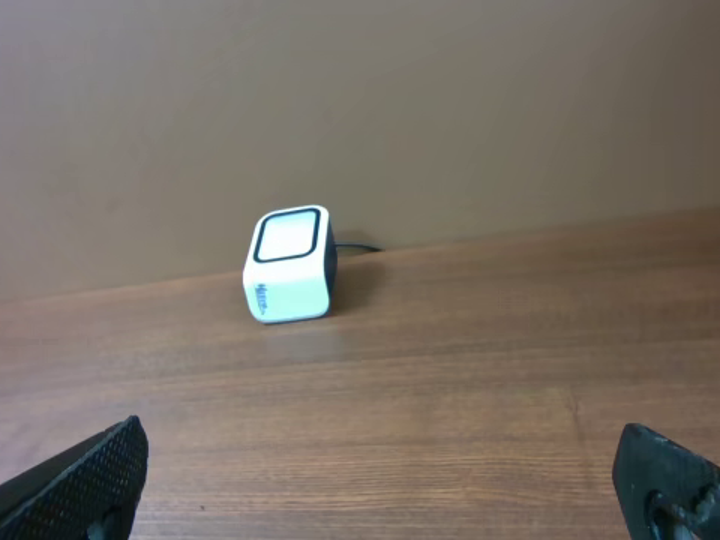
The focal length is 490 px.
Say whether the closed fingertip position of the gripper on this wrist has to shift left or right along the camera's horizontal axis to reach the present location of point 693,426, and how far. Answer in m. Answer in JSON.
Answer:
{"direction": "right", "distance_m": 0.205}

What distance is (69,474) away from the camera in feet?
0.243

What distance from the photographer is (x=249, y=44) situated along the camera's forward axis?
1.782 ft

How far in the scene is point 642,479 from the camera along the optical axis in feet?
0.274

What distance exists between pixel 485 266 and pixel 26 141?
603mm

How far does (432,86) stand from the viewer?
53.2 centimetres

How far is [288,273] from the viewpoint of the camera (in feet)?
1.641

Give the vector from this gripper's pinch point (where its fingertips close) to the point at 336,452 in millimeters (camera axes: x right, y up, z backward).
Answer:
(-20, -94, -248)

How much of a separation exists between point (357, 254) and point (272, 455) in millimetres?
333

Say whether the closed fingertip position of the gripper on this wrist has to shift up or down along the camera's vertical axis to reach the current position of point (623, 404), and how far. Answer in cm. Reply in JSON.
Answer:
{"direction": "down", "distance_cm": 5.7}

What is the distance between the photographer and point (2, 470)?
0.407m

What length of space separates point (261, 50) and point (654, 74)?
1.386ft

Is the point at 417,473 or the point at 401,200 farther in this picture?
the point at 401,200

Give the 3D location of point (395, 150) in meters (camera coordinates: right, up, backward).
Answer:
(0.042, 0.141, -0.572)

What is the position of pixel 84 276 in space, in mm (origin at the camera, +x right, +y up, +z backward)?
(-404, -10, -730)

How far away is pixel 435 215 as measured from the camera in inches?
23.68

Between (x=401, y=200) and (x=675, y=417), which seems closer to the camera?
(x=675, y=417)

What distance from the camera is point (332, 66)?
54.0 centimetres

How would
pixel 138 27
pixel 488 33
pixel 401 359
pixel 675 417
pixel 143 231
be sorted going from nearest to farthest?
pixel 675 417, pixel 401 359, pixel 488 33, pixel 138 27, pixel 143 231

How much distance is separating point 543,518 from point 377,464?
0.109 m

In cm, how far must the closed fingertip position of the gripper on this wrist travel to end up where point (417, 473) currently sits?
23.8

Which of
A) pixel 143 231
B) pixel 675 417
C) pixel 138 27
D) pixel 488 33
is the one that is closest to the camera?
pixel 675 417

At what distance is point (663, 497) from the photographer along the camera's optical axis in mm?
77

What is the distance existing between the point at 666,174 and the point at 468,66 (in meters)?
0.257

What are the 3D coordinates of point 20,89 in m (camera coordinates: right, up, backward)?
(-0.418, 0.223, -0.611)

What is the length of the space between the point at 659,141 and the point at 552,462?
405 mm

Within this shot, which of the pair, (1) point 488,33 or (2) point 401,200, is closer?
(1) point 488,33
